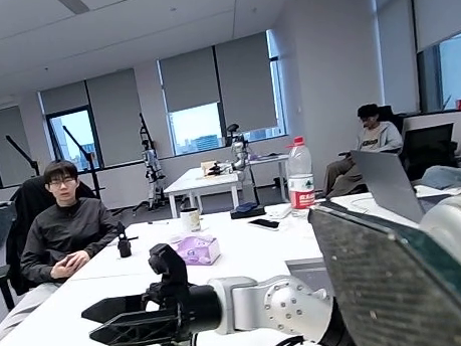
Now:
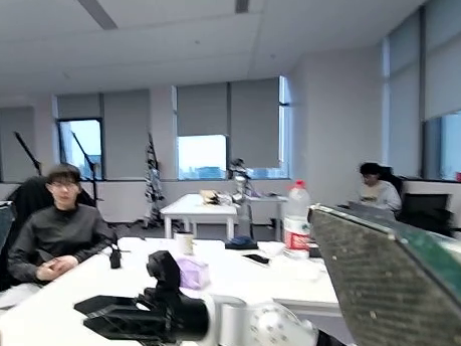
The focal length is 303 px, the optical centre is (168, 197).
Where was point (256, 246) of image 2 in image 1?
[263, 211]
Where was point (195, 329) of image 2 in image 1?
[208, 318]
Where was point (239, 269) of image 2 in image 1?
[248, 237]
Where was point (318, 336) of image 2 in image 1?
[333, 303]
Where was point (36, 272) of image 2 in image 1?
[50, 271]
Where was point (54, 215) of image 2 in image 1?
[57, 213]
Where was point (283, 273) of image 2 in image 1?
[293, 234]
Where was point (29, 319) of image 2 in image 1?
[49, 321]
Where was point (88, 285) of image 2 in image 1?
[102, 277]
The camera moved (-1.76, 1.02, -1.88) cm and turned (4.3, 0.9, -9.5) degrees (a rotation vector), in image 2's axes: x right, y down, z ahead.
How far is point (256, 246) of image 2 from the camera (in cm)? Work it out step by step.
In image 1: (263, 211)
Lens distortion: small
Corrected for the turn = (263, 211) rotated by (-4.3, -0.9, 9.5) degrees = (253, 249)
Disparity in x = 253 − 256 = -3 px, too small to triangulate
Estimated depth ≈ 129.9 cm
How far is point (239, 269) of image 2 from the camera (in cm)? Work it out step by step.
In image 1: (248, 237)
Lens distortion: small
Corrected for the turn = (248, 237) rotated by (-4.3, -0.9, 9.5) degrees = (234, 273)
Disparity in x = 234 − 239 = -5 px, too small to triangulate
Estimated depth ≈ 108.0 cm
